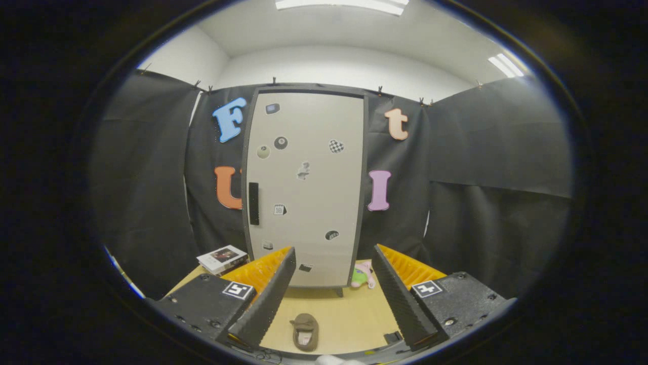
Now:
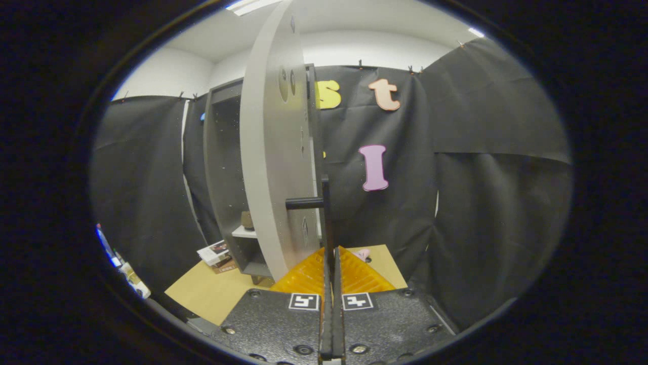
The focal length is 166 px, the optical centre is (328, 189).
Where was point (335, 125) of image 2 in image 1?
hidden
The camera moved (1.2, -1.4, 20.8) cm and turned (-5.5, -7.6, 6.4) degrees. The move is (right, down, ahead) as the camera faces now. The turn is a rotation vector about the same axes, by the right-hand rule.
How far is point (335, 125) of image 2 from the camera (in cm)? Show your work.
Same point in image 1: hidden, so can't triangulate
Estimated depth ≈ 40.1 cm
